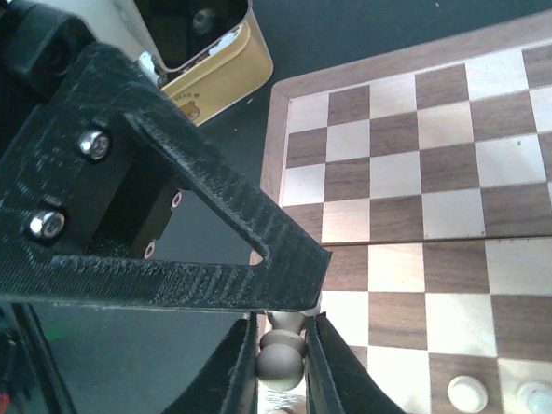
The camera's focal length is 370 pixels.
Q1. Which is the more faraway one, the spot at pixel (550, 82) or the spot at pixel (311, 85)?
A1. spot at pixel (311, 85)

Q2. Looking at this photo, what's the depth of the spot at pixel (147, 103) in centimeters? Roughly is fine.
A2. 9

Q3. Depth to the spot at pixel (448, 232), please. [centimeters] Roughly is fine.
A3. 20

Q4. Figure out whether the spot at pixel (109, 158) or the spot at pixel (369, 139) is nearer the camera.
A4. spot at pixel (109, 158)

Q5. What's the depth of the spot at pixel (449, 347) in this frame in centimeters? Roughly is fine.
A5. 18

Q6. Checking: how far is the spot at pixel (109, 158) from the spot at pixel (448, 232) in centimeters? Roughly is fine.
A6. 18

